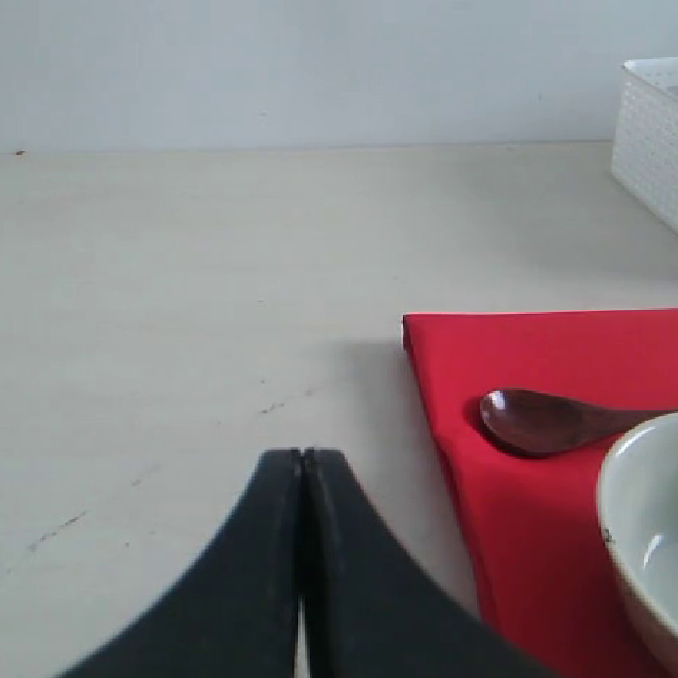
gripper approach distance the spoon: 0.205 m.
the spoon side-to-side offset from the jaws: Right 0.114 m.
